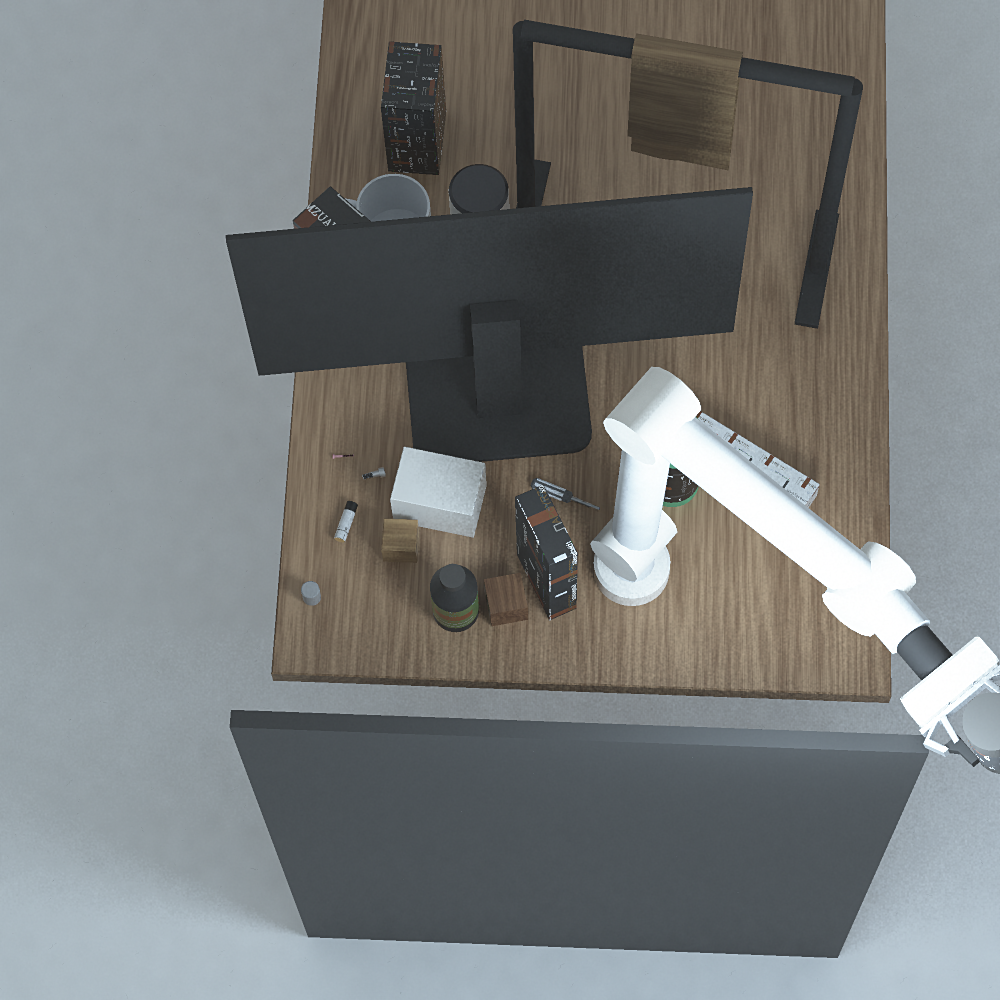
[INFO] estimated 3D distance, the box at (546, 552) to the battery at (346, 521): 0.32 m
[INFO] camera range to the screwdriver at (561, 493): 3.34 m
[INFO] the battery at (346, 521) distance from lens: 3.34 m
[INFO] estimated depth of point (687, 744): 2.98 m
